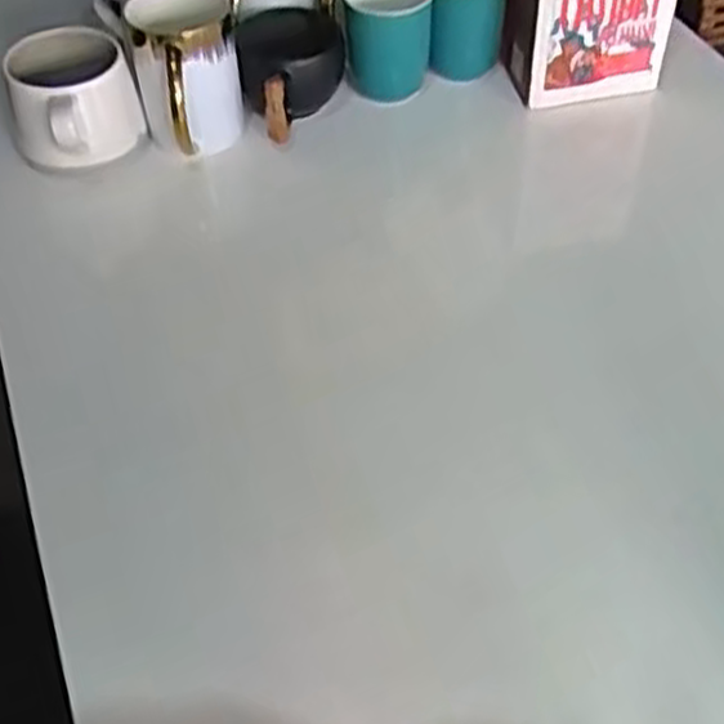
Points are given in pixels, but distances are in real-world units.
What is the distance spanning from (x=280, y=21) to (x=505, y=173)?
211 millimetres

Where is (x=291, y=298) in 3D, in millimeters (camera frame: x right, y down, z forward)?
(-58, -53, 817)

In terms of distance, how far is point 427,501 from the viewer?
1.729ft

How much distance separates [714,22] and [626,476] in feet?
5.29

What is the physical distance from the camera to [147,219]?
2.429ft

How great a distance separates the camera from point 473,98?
0.77 metres

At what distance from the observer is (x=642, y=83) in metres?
0.75

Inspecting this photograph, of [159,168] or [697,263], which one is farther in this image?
[159,168]

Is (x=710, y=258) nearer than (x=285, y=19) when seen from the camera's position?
Yes

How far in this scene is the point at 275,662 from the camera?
47.0 cm

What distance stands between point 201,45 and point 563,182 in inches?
12.24

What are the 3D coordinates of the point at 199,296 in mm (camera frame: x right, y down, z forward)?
(-132, -53, 799)

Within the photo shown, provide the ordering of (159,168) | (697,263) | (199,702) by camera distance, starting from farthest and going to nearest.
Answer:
1. (159,168)
2. (697,263)
3. (199,702)

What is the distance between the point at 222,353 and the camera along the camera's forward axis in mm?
835

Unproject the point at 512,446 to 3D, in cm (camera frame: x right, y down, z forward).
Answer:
(8.3, 4.7, 54.3)

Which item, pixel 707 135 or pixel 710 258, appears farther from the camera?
pixel 707 135

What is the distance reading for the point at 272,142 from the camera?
0.73 metres

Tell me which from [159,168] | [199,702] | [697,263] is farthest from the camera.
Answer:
[159,168]

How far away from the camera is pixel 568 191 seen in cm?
79.6

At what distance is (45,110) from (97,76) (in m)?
0.04

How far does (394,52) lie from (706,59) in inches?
9.62

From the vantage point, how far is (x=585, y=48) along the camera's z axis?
715 mm

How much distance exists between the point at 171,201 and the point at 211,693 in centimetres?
39.3
